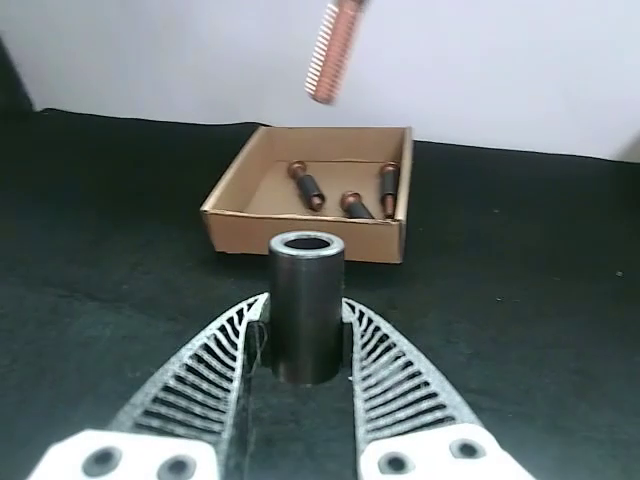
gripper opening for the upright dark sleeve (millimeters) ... 19
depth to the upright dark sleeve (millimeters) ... 116
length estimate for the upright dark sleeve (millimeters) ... 42
